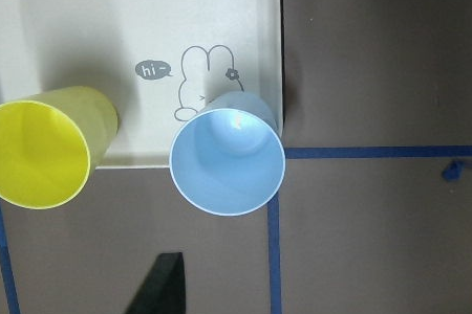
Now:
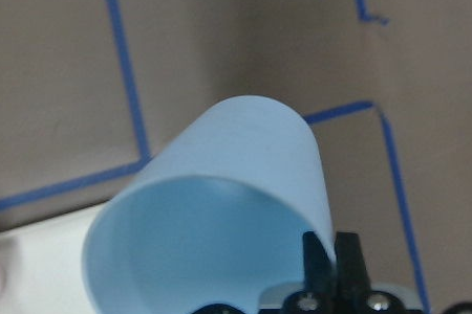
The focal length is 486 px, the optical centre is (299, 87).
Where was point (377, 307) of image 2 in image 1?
on the gripper
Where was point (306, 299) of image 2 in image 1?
on the gripper
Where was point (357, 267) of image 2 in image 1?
on the gripper
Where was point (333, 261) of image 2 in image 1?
on the gripper
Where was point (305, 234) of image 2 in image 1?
on the gripper
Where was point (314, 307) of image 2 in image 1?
on the gripper
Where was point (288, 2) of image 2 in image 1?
out of view
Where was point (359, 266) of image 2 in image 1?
on the gripper
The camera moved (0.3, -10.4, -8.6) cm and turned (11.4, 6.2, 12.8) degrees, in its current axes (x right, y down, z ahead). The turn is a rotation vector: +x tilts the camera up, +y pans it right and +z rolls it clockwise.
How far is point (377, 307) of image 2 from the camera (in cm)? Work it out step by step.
Match in image 1: it moves with the camera, so can't triangulate
Estimated depth ~ 11.1 cm
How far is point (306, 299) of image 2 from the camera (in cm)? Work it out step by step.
Match in image 1: it moves with the camera, so can't triangulate
Estimated depth ~ 11.3 cm
